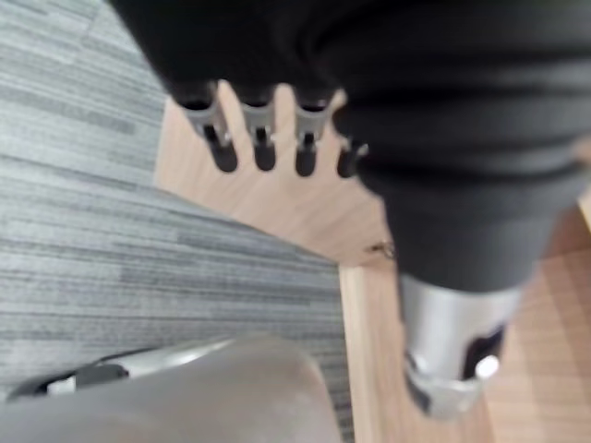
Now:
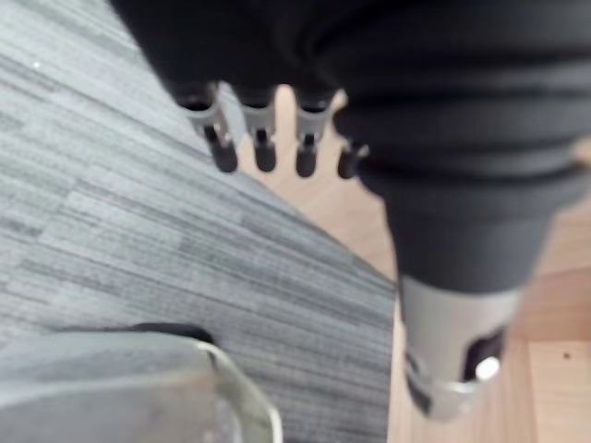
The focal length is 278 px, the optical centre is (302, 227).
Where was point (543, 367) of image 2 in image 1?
hidden
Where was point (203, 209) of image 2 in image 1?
[137, 236]
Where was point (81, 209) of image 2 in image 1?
[11, 267]
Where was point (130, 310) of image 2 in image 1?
[88, 349]
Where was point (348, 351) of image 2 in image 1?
[304, 328]
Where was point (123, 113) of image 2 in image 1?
[28, 161]
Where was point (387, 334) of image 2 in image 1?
[336, 305]
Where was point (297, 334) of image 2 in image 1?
[255, 327]
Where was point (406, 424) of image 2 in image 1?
[362, 375]
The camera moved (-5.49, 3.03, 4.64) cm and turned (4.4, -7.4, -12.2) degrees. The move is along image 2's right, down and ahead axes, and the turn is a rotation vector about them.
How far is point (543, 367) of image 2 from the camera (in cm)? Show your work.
In image 1: hidden, so can't triangulate
Depth ≈ 56.9 cm
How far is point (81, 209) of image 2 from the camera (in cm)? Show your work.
In image 1: (11, 267)
Lens distortion: small
Without the rotation = (11, 267) rotated by (-4.4, 7.4, 12.2) degrees = (73, 231)
Shift in y = 231 - 209 = 22 px
Pixels from centre = 231 - 227 = 4 px
Depth = (focal length · move down - pixels from centre · move ahead) / shift = (278 · 3.03 - 4 · 4.64) / 22 = (842.34 - 18.56) / 22 = 823.78 / 22 = 37.4 cm
